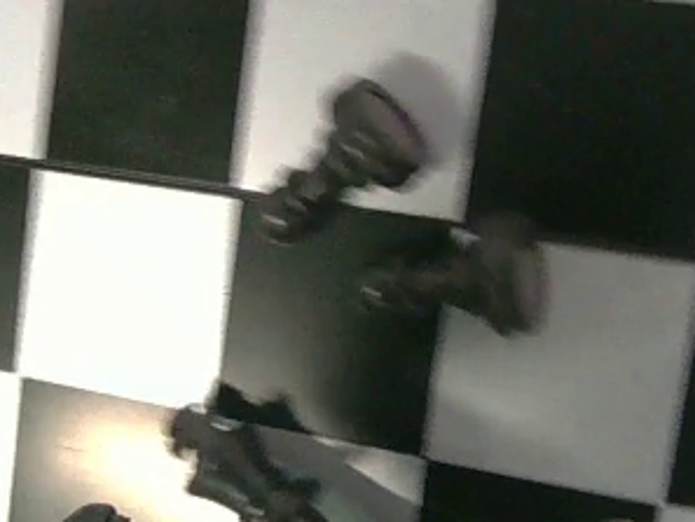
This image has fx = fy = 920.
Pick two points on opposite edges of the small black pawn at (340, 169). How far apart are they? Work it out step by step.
Real size: about 2.6 cm
Endpoints: (272, 238), (403, 108)
Size in pixels = sqrt((403 - 272)^2 + (238 - 108)^2) = 185 px
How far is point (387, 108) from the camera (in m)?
0.118
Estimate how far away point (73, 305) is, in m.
0.137
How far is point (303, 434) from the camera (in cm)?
13.0
